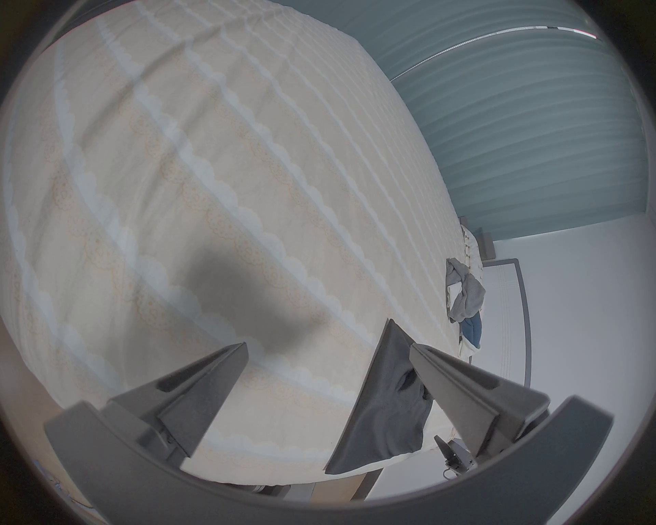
Q1. Depth estimate for the surface at 254,372, please. Report lengths in cm.
A1. roughly 11.6 centimeters

Q2. Depth estimate for the surface at 171,208, please. Report lengths in cm.
A2. roughly 9.3 centimeters

Q3. Depth estimate for the surface at 220,169, please. Report lengths in cm.
A3. roughly 11.8 centimeters

Q4. Depth estimate for the surface at 396,290, please. Report lengths in cm.
A4. roughly 28.0 centimeters

